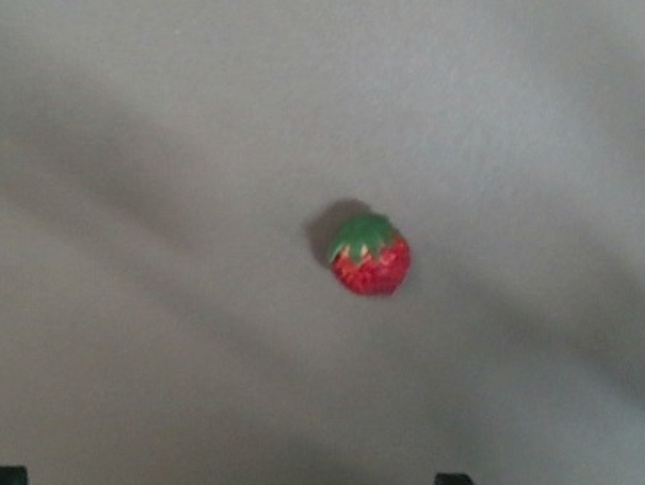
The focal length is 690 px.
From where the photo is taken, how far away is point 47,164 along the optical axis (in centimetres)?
25.4

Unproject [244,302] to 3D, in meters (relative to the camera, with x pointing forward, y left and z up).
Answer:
(0.285, 0.033, -0.025)

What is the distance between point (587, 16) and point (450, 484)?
8.06 inches

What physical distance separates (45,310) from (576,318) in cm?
23.0

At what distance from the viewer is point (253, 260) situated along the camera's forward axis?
28.0cm

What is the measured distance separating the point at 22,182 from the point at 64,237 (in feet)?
0.09

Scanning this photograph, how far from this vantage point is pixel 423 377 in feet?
1.02

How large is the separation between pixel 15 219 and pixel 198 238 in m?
0.07

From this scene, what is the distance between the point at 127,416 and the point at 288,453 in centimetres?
7.4

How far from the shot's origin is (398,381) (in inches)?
12.15

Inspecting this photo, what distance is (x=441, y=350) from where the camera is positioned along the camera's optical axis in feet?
1.01

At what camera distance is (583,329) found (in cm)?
31.8

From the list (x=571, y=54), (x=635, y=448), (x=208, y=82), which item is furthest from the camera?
(x=635, y=448)

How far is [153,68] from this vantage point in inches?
9.88

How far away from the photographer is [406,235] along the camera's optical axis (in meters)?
0.29

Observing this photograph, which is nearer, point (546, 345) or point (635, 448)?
point (546, 345)

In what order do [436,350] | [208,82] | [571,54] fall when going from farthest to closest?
1. [436,350]
2. [571,54]
3. [208,82]

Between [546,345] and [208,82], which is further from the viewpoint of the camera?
[546,345]

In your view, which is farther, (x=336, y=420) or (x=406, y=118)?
(x=336, y=420)

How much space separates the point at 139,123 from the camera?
25.6cm

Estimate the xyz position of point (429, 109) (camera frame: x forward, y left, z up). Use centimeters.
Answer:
(27.5, -4.1, 5.2)

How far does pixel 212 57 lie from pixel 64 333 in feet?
0.41

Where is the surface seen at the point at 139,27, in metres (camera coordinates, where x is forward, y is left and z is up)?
(0.246, 0.066, 0.078)
